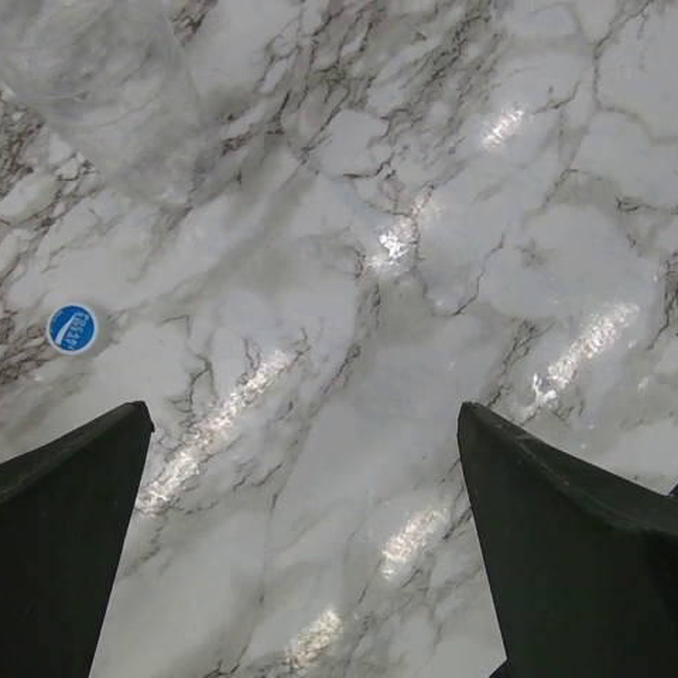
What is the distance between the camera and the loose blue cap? around 29.2cm
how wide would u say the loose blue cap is around 2.7cm
